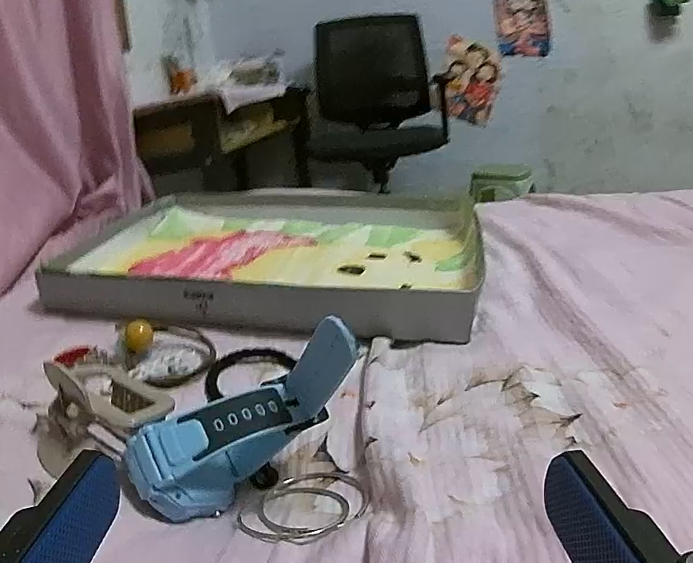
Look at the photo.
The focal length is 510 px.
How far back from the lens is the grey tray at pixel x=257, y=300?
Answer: 12.7 inches.
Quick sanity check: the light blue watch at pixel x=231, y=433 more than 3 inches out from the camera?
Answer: Yes.
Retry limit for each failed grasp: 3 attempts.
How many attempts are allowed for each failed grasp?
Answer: Each failed grasp is allowed 3 attempts.
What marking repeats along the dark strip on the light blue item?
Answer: A row of white ovals
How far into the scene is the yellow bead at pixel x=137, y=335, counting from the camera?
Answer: 11.2 inches.
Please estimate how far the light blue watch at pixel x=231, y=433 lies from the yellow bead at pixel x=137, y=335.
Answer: 5.3 inches.
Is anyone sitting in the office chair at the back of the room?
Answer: No, the chair is empty.
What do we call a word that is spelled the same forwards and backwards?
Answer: It is called a palindrome.
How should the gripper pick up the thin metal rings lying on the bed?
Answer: Close the fingers gently on the edge of the rings so they don't bend.
